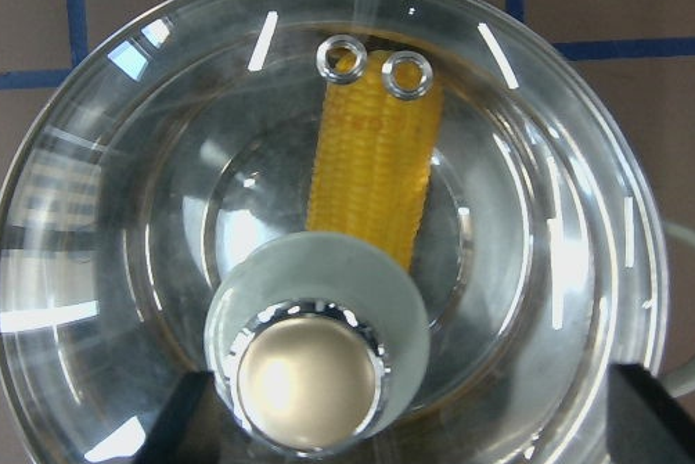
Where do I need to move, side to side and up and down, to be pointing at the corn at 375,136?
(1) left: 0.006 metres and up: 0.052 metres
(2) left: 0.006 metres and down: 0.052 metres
(1) left: 0.006 metres and up: 0.052 metres
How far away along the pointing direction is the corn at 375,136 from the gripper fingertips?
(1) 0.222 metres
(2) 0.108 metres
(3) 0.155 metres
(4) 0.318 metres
(2) 0.108 metres
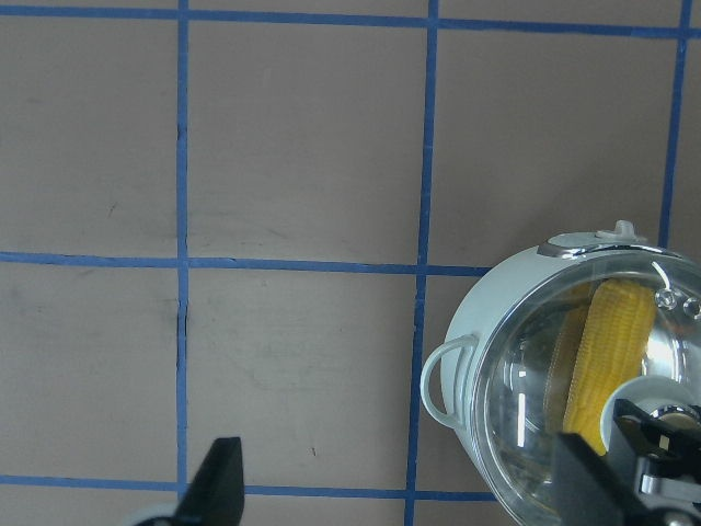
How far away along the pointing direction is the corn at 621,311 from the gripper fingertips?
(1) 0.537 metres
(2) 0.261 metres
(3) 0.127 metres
(2) 0.261 metres
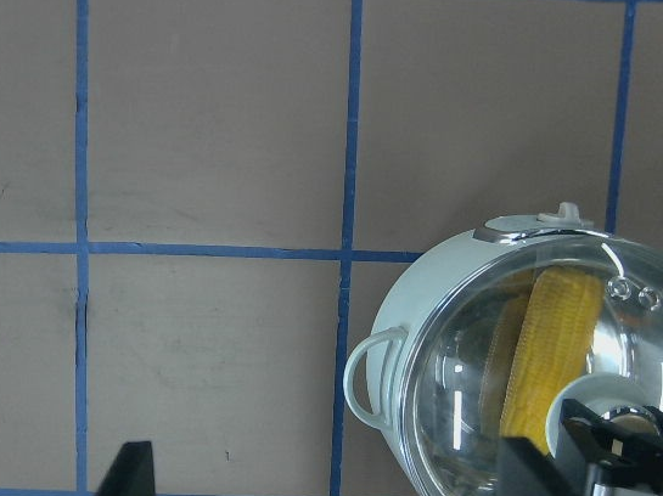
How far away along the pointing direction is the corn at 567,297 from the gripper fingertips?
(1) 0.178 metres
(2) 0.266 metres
(2) 0.266 metres
